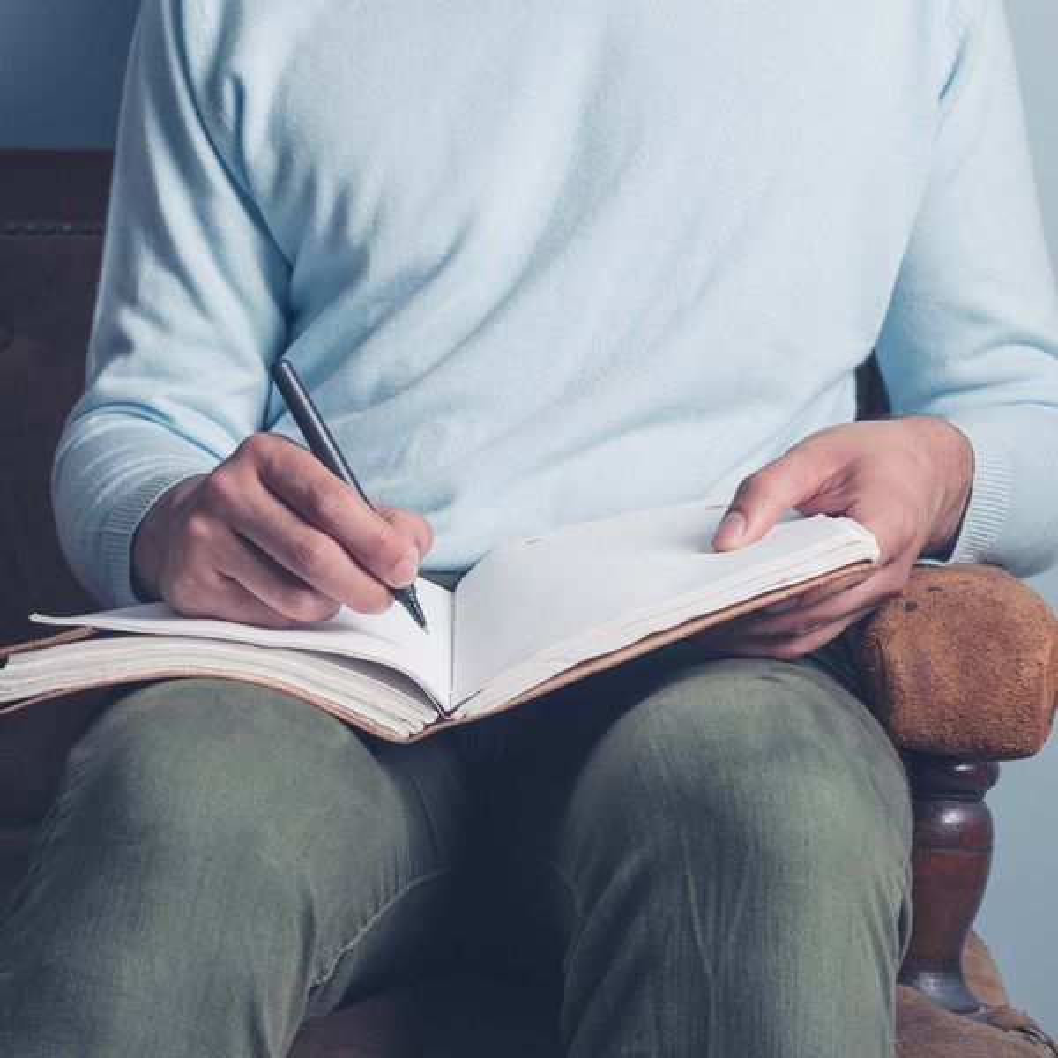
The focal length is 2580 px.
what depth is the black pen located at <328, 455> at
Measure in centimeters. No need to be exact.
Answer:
That's 110cm.
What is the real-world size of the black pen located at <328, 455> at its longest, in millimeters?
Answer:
Estimated 131mm.
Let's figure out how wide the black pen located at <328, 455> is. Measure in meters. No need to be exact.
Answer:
0.01m or so.
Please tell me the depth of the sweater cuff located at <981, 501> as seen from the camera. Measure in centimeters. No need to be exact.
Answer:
Roughly 123cm.
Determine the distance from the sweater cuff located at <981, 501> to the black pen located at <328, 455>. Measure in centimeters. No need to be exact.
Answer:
They're about 33cm apart.
